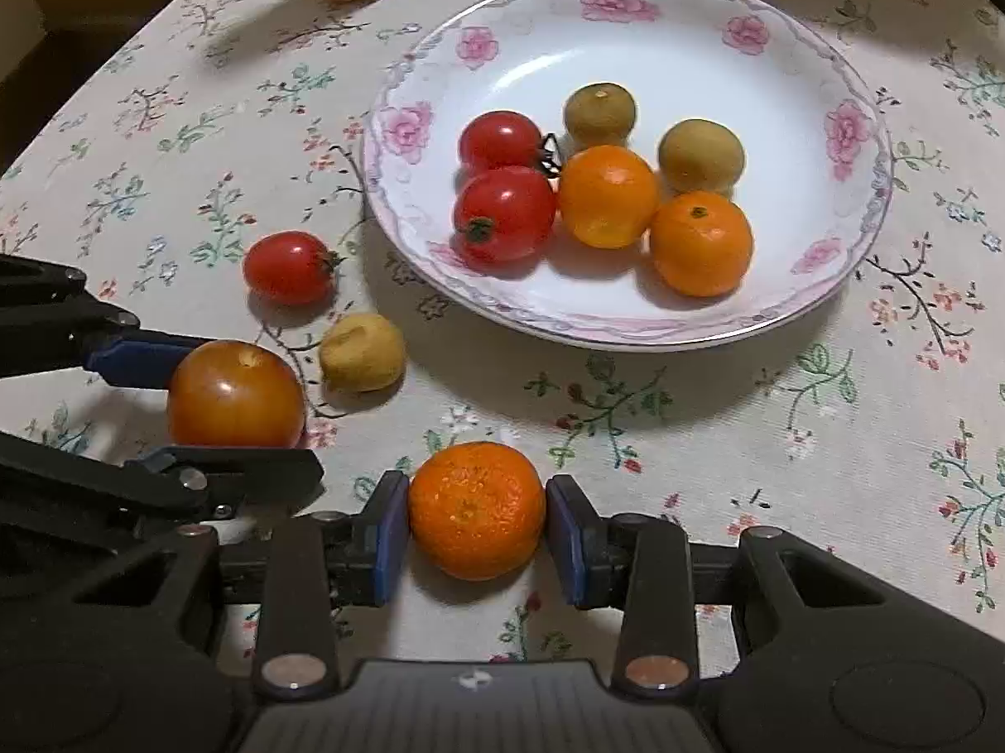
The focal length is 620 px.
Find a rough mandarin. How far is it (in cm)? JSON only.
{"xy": [475, 509], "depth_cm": 12.5}
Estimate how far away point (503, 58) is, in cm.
23.3
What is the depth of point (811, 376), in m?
0.17
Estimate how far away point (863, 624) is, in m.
0.06
